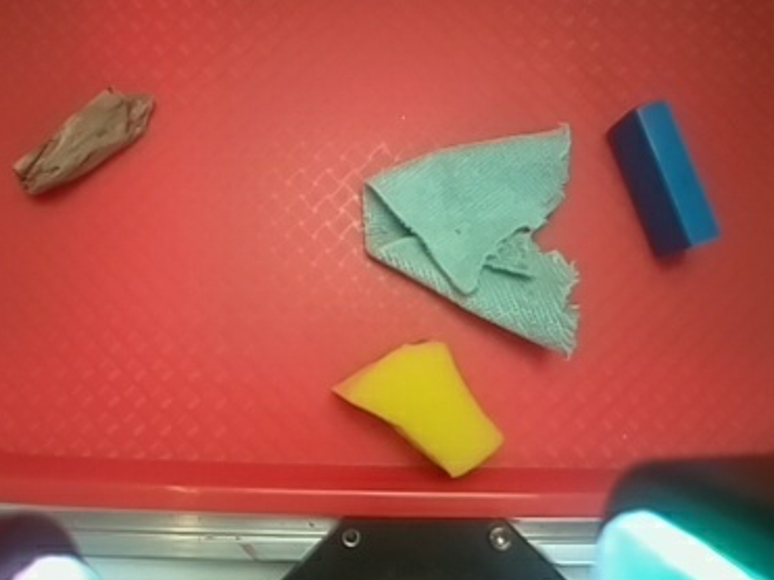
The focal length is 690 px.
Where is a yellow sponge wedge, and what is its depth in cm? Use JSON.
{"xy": [422, 405], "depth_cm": 25.7}
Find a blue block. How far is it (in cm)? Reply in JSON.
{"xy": [662, 178], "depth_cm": 27.2}
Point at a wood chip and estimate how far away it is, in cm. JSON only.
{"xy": [82, 138], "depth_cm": 27.7}
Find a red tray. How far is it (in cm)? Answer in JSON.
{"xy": [138, 418], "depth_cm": 28.4}
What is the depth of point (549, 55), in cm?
29.9
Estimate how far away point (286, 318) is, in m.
0.288
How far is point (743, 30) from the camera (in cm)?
30.2
